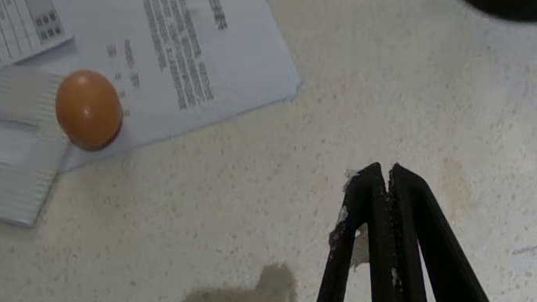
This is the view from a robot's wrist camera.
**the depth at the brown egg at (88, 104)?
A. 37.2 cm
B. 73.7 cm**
A.

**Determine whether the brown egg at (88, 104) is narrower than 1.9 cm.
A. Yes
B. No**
B.

